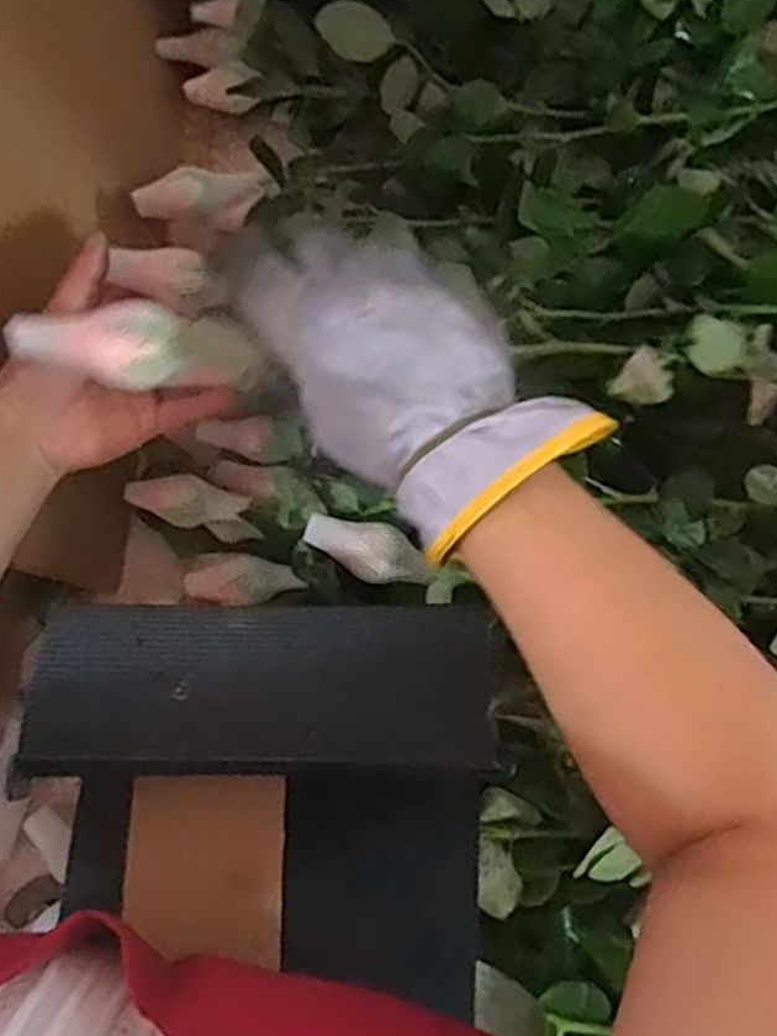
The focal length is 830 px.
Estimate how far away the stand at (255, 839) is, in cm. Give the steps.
Edge pixels: (13, 762), (493, 762)
True size ≈ 23.2 cm
Size in pixels = 493 − 13 = 480 px
Depth = focal length × true size ÷ size in pixels = 830 × 23.2 ÷ 480 = 40.1 cm
